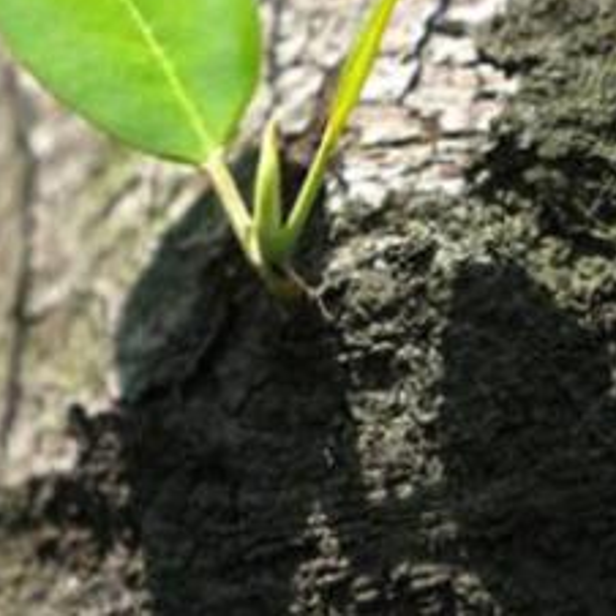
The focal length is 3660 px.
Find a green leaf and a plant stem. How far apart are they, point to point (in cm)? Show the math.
Green leaf: pixel (369, 55), depth ≈ 35.6 cm
Plant stem: pixel (233, 205), depth ≈ 36.7 cm
Difference in the image plane ≈ 2.0 cm
Depth difference = 36.7 - 35.6 = 1.1 cm
Straight-line distance = √(difference in the image plane² + depth difference²) = √(2.0² + 1.1²) = 2.3 cm
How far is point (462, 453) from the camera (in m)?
0.357
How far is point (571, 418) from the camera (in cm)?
35.7
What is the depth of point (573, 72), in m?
0.373
